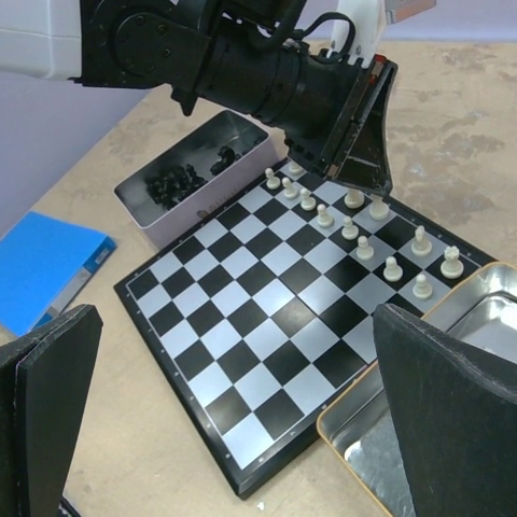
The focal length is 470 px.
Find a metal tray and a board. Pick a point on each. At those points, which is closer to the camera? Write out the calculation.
Metal tray: at (502, 312), depth ≈ 37.0 cm
Board: at (252, 301), depth ≈ 45.1 cm
Depths: 37.0 < 45.1
Closer: metal tray
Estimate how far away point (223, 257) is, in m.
0.50
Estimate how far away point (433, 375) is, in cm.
10.4
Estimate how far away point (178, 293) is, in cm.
49.1
